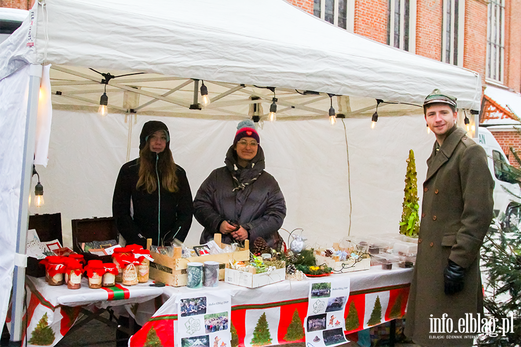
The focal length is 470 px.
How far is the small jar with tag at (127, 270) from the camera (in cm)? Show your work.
Endpoints: (130, 252), (135, 284)
Real span ≈ 18.5 cm
Apparent span = √((135 - 130)² + (284 - 252)²) = 32 px
Distance from the camera = focal length × real span / apparent span = 470 × 18.5 / 32 = 271.7 cm
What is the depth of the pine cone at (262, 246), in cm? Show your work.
Endpoints: (253, 248), (270, 248)
Real span ≈ 12.0 cm
Apparent span = 270 - 253 = 17 px
Distance from the camera = focal length × real span / apparent span = 470 × 12.0 / 17 = 331.8 cm
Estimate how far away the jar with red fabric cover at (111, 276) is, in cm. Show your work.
Endpoints: (110, 263), (109, 286)
Real span ≈ 13.1 cm
Apparent span = √((110 - 109)² + (286 - 263)²) = 23 px
Distance from the camera = focal length × real span / apparent span = 470 × 13.1 / 23 = 267.7 cm
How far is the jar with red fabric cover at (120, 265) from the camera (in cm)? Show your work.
Endpoints: (129, 249), (115, 281)
Real span ≈ 20.3 cm
Apparent span = √((129 - 115)² + (281 - 249)²) = 35 px
Distance from the camera = focal length × real span / apparent span = 470 × 20.3 / 35 = 272.6 cm
